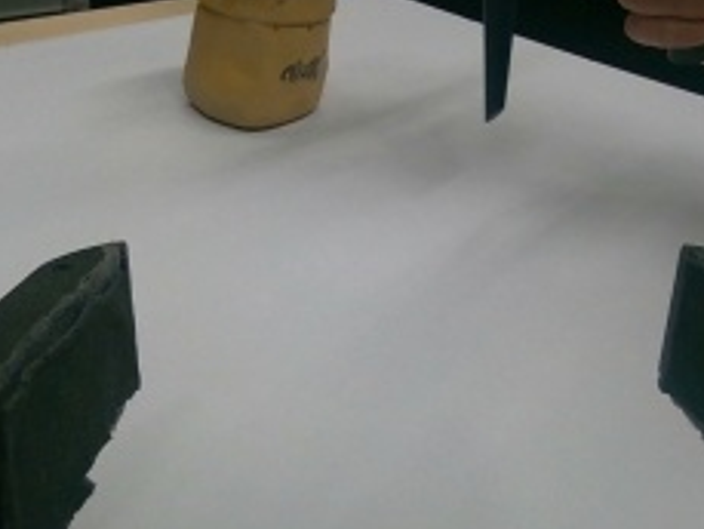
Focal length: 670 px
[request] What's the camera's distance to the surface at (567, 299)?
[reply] around 29 cm
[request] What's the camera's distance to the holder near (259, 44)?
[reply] around 34 cm
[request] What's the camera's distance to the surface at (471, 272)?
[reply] around 30 cm
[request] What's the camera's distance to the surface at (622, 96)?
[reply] around 52 cm
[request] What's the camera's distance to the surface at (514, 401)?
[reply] around 24 cm
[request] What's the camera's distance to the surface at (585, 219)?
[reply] around 35 cm
